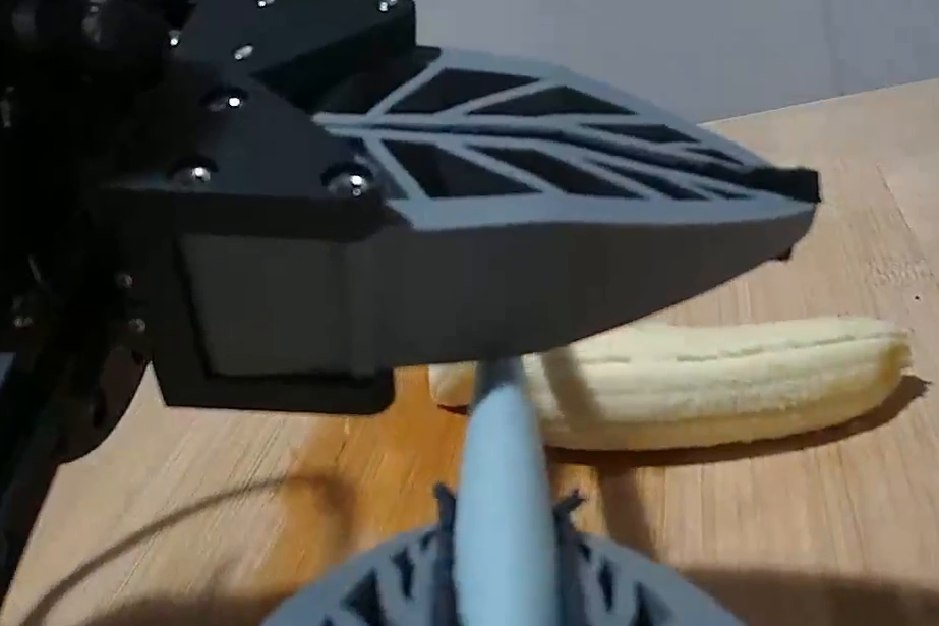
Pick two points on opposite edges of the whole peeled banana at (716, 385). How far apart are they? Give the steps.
Real size ≈ 2.8 cm
Edges: (714, 326), (718, 444)
Size in pixels = sqrt((718 - 714)^2 + (444 - 326)^2) = 118 px
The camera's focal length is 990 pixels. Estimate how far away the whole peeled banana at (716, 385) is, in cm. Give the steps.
Distance from the camera = focal length * real size / size in pixels = 990 * 2.8 / 118 = 23.5 cm
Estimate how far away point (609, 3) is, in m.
1.601
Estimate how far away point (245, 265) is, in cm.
11.8
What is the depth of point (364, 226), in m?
0.114
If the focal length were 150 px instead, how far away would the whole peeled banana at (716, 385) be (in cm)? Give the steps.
Distance from the camera = focal length * real size / size in pixels = 150 * 2.8 / 118 = 3.6 cm
